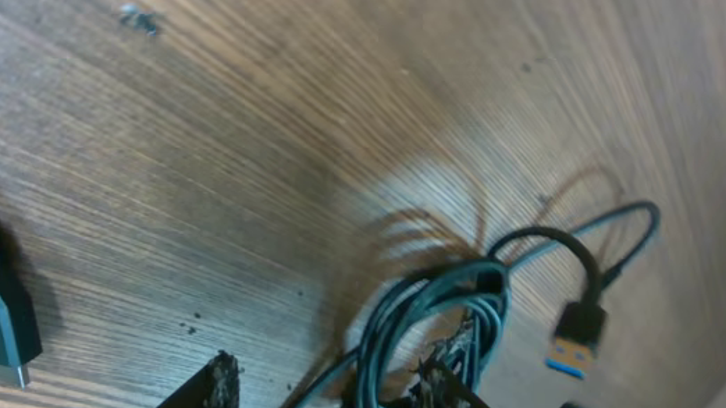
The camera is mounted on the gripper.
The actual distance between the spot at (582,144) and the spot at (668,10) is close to 9 centimeters.
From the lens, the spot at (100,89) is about 13 centimeters away.
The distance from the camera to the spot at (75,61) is 12 centimeters.
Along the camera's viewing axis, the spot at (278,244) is 19 centimeters out.
